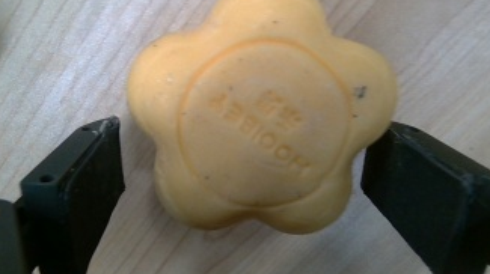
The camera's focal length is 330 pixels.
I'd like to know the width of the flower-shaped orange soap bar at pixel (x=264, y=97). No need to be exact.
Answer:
2 inches
